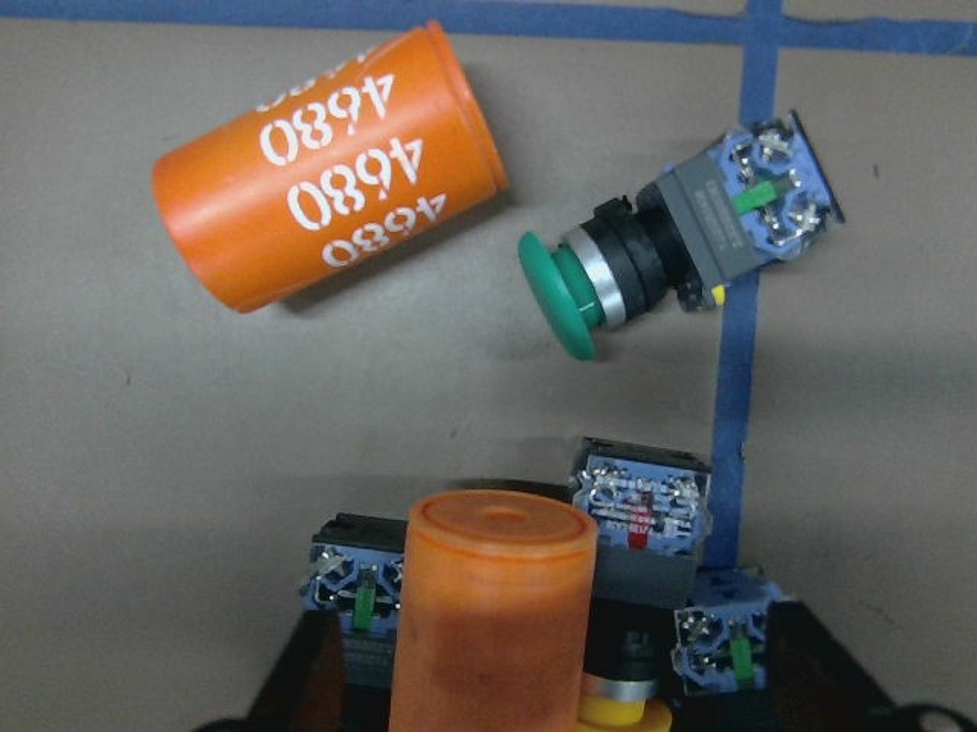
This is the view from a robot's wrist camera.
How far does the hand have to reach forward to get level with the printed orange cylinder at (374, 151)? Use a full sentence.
Ignoring sideways offset, the printed orange cylinder at (374, 151) is ahead of the fingertips along the gripper's axis by 1.8 cm.
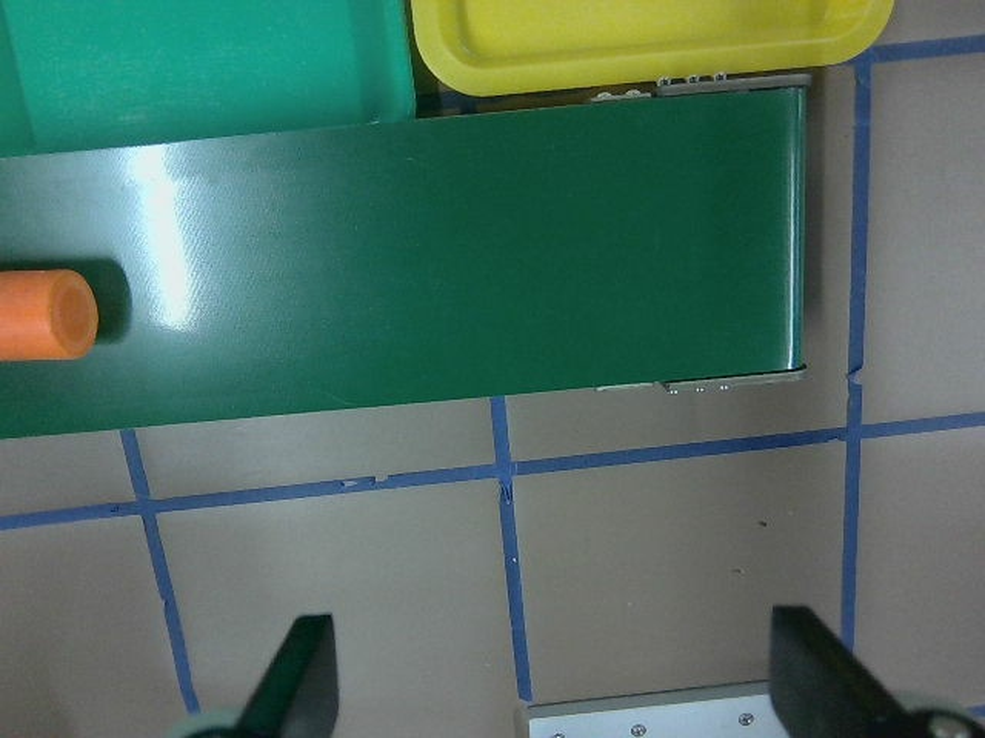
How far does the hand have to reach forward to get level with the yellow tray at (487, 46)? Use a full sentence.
Ignoring sideways offset, the yellow tray at (487, 46) is ahead of the fingertips along the gripper's axis by 28.2 cm.
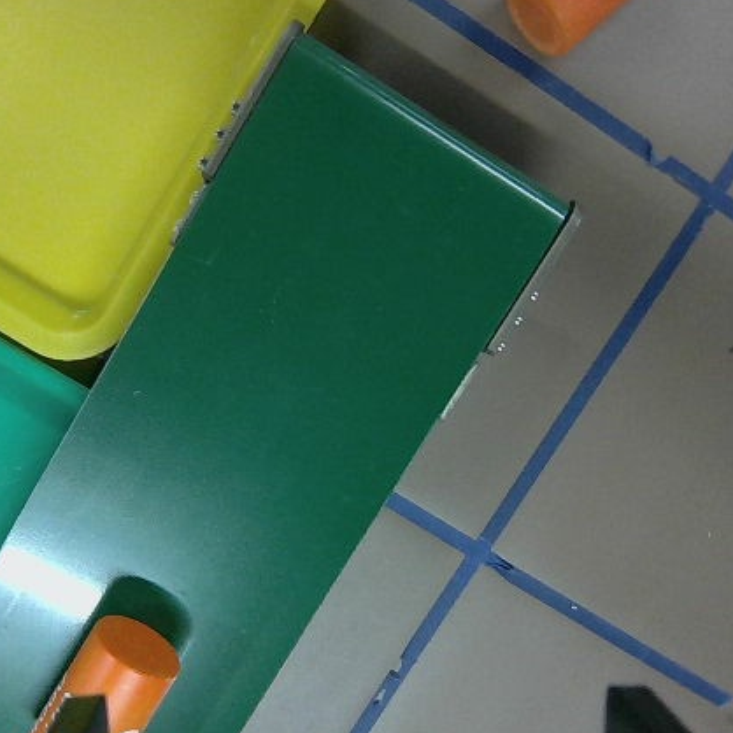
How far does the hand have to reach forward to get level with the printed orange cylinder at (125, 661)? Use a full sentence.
Ignoring sideways offset, the printed orange cylinder at (125, 661) is ahead of the fingertips along the gripper's axis by 20.8 cm.
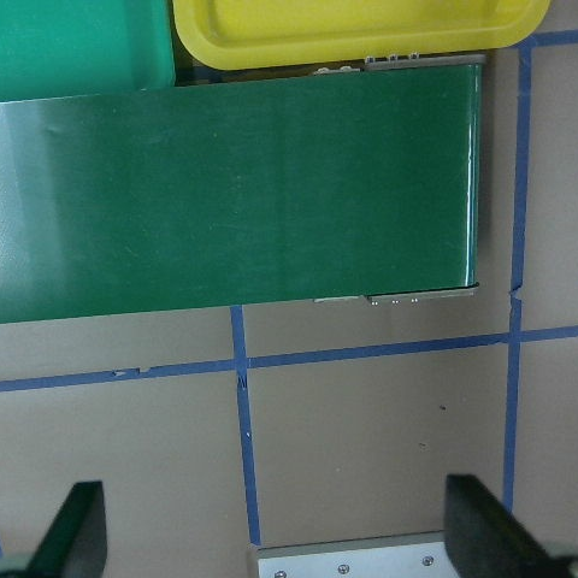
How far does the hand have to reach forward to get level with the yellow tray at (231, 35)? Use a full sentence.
Ignoring sideways offset, the yellow tray at (231, 35) is ahead of the fingertips along the gripper's axis by 28.1 cm.
